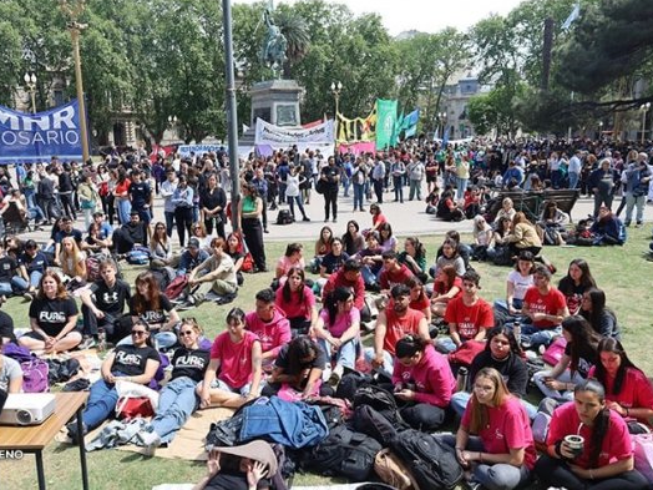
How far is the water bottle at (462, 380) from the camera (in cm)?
562.1
